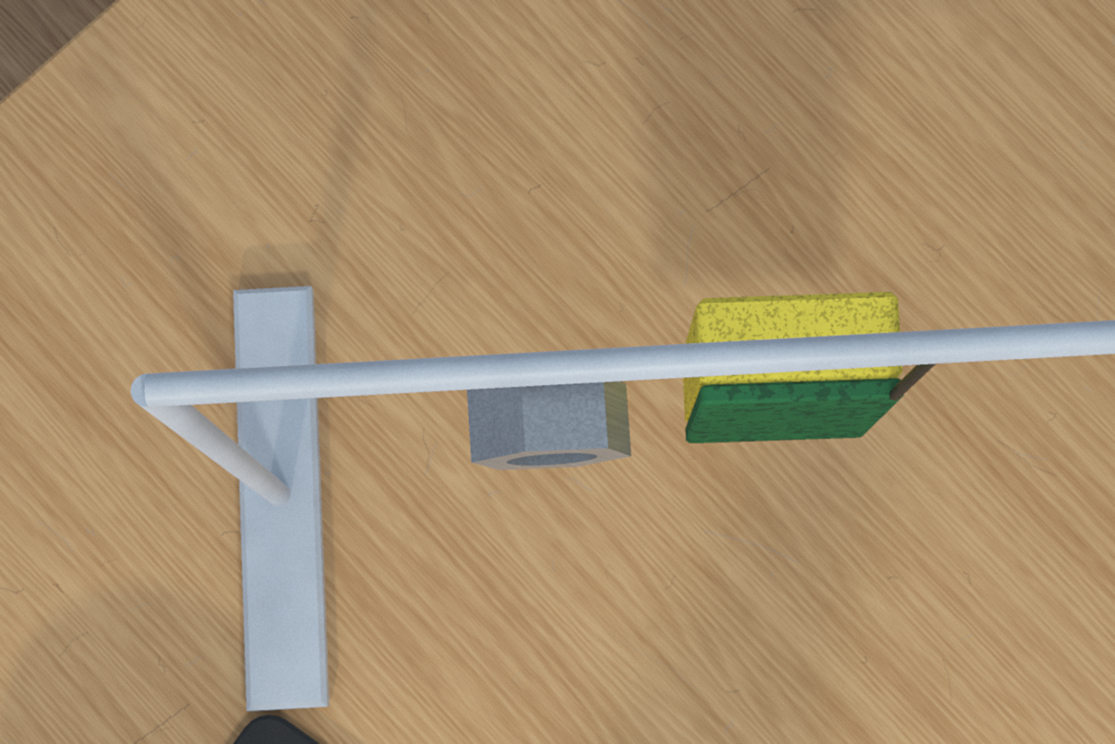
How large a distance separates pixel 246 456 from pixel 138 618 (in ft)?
0.482

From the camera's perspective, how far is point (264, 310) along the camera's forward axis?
0.812m

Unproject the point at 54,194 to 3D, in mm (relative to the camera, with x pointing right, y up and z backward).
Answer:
(-197, 70, -832)

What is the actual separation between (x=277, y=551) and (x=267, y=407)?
5.5cm

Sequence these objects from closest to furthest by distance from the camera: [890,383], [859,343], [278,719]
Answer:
1. [859,343]
2. [890,383]
3. [278,719]

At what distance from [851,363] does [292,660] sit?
0.321m

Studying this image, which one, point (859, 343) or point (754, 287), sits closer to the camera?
point (859, 343)

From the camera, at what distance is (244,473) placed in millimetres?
698

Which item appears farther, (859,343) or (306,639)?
(306,639)

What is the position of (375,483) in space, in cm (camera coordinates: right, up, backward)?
(-7.0, -4.3, -81.3)

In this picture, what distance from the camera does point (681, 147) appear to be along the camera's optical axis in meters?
0.834

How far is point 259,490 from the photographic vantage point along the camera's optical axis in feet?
2.441

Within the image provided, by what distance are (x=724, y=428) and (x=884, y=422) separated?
0.152 m

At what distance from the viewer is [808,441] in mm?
816

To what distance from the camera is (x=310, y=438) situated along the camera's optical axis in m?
0.804

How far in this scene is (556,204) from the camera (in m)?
0.831

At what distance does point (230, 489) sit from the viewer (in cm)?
81.3
